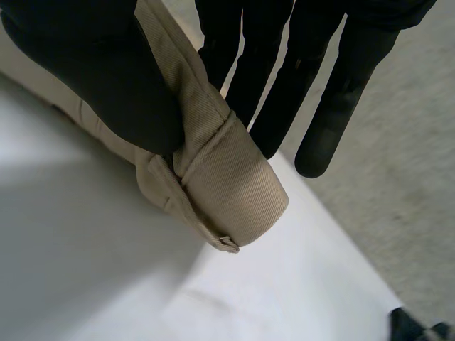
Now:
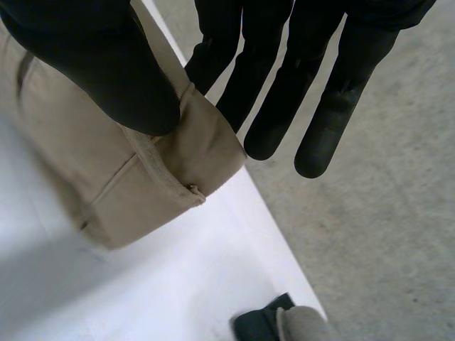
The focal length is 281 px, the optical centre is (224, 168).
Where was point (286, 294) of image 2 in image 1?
[400, 309]
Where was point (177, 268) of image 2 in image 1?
[302, 299]
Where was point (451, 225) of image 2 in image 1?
out of view
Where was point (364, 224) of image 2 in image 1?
[453, 206]
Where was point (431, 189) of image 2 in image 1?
out of view
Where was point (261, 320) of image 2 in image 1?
out of view
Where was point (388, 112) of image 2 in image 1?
out of view
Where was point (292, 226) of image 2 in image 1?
[359, 225]
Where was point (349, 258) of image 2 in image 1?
[440, 251]
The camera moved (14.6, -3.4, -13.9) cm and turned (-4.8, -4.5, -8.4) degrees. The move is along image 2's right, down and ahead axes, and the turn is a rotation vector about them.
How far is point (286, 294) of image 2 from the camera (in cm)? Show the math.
Match in image 1: (400, 309)
Lens distortion: small
With the camera's turn undone = (400, 309) rotated by (4.8, 4.5, 8.4) degrees = (402, 312)
Shift in x = 402 − 286 = 116 px
Pixels from centre = 402 − 224 = 178 px
Depth = (focal length × move right − pixels from centre × move ahead) / shift = (281 × 14.6 − 178 × (-13.9)) / 116 = (4102.6 − (-2474.2)) / 116 = 6576.8 / 116 = 56.7 cm
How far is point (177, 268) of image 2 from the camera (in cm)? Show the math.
Match in image 1: (302, 299)
Lens distortion: small
With the camera's turn undone = (302, 299) rotated by (4.8, 4.5, 8.4) degrees = (305, 285)
Shift in x = 305 − 177 = 128 px
Pixels from centre = 305 − 224 = 81 px
Depth = (focal length × move right − pixels from centre × move ahead) / shift = (281 × 14.6 − 81 × (-13.9)) / 128 = (4102.6 − (-1125.9)) / 128 = 5228.5 / 128 = 40.8 cm
